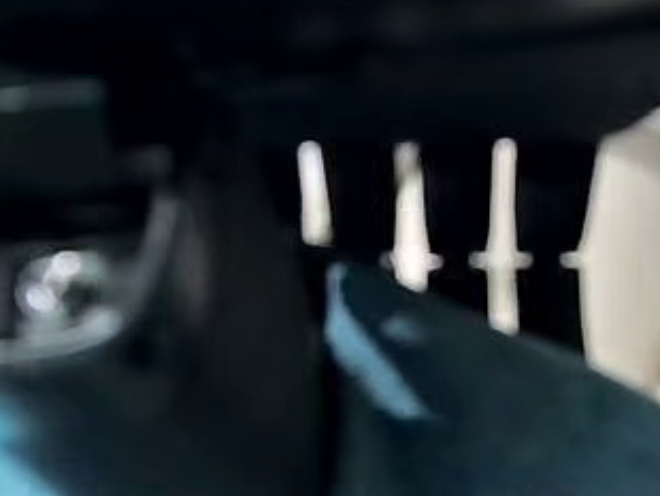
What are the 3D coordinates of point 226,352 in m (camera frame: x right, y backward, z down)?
(-0.010, -0.063, 0.010)

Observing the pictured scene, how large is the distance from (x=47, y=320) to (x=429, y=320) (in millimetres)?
51

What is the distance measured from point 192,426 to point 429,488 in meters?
0.035

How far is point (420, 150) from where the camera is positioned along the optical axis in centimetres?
8.8

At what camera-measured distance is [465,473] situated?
8.2 cm

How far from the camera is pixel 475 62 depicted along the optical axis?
2.51 inches

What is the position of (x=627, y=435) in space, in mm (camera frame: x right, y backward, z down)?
(41, -84, 26)

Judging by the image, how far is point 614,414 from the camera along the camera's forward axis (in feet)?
0.282

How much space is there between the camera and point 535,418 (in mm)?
86

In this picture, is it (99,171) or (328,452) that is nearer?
(99,171)

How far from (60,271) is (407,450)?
48mm

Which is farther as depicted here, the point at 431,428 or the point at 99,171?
the point at 431,428

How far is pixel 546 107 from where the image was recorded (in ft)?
0.238

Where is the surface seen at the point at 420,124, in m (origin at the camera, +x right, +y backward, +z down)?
(0.011, -0.076, -0.015)

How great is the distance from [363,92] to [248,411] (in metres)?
0.035

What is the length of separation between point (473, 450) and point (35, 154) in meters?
0.061

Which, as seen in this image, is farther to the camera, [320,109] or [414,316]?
[414,316]

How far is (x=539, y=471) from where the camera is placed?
82 millimetres

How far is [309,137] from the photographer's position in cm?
7.6

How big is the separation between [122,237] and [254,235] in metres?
0.012

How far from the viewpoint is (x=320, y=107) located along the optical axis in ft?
0.234
